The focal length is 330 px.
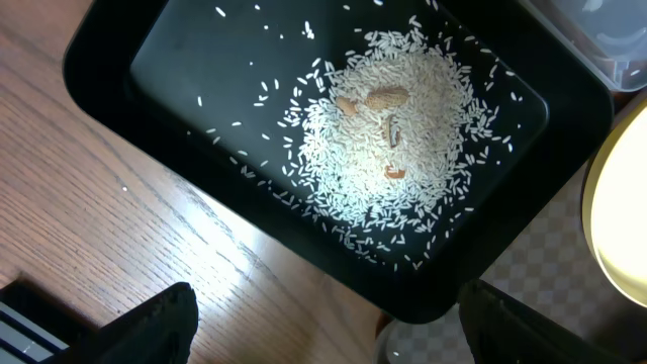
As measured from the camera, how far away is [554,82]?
205mm

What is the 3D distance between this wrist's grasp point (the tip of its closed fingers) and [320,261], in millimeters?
119

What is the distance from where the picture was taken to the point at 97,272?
0.811 feet

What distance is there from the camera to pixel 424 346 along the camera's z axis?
270mm

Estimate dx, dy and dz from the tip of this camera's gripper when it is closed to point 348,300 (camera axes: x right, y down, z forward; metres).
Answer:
(0.018, 0.060, 0.166)

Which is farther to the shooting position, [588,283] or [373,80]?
[588,283]

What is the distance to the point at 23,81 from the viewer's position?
0.694ft

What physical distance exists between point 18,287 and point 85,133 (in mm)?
135

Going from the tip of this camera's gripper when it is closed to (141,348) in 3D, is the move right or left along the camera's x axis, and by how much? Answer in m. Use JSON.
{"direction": "left", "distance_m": 0.040}

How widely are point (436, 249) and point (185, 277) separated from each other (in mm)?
193

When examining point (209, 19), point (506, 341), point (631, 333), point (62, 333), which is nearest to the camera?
point (506, 341)

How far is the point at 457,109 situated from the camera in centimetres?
22.3

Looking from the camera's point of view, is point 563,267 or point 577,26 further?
point 563,267

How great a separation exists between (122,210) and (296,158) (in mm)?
132

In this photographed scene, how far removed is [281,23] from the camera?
0.206 meters

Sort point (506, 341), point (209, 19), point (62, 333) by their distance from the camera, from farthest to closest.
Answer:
point (62, 333), point (209, 19), point (506, 341)

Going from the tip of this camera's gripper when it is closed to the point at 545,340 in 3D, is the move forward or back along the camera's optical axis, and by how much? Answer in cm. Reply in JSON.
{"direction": "back", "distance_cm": 3.6}

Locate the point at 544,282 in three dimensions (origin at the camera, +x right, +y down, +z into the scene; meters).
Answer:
(0.174, 0.080, 0.259)

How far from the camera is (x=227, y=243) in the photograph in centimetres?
24.5

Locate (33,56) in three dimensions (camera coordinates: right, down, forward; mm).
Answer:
(-187, -81, 208)

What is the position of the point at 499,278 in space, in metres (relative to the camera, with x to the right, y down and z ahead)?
(0.137, 0.075, 0.257)

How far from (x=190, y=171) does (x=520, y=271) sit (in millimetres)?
253

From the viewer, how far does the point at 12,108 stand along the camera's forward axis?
0.216 metres

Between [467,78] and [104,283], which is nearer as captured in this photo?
[467,78]

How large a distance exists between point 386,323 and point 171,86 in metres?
0.239

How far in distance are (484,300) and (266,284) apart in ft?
0.658

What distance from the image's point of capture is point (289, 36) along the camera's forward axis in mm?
208
